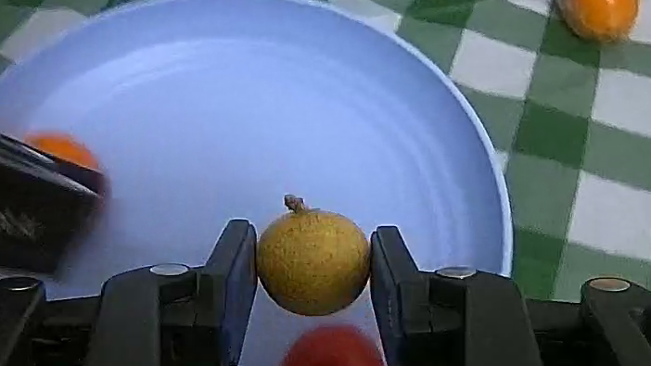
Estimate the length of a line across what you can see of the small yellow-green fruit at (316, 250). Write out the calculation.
Actual span ≈ 2.1 cm
Endpoints: (291, 311), (333, 212)
Span in pixels = sqrt((333 - 291)^2 + (311 - 212)^2) = 108 px
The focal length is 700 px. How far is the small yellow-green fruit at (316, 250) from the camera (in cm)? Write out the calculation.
Depth = focal length * actual span / span in pixels = 700 * 2.1 / 108 = 13.6 cm
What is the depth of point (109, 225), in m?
0.23
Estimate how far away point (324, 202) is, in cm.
23.6
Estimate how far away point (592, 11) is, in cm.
28.2
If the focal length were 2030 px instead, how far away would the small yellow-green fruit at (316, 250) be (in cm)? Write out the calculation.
Depth = focal length * actual span / span in pixels = 2030 * 2.1 / 108 = 39.5 cm
